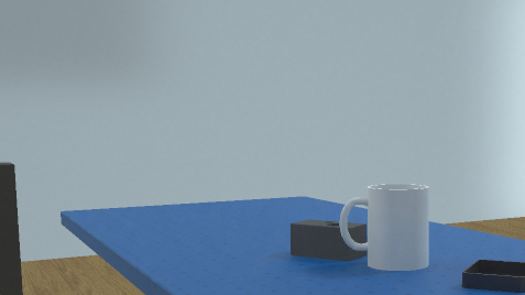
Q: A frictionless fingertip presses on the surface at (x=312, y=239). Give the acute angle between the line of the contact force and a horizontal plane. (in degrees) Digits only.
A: 0
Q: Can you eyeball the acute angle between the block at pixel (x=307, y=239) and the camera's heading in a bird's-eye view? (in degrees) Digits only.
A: 53
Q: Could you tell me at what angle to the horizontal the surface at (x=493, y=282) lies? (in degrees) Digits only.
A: 90
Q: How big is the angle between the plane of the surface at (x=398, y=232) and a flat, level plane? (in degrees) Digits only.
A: 90
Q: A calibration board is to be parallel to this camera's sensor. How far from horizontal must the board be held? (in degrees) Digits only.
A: 88
